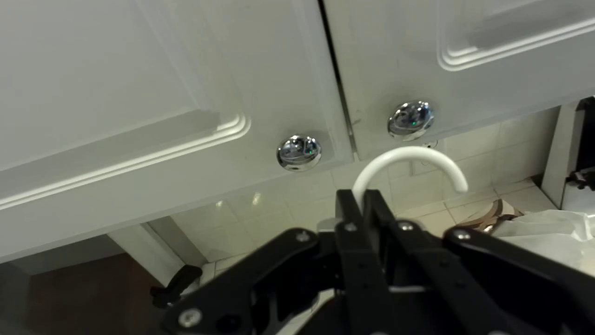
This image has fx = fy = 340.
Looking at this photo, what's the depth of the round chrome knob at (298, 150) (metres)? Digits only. 0.231
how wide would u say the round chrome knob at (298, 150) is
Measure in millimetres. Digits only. 31
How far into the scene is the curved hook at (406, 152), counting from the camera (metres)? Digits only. 0.170
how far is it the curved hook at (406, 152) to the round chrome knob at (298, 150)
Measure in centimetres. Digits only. 8.1
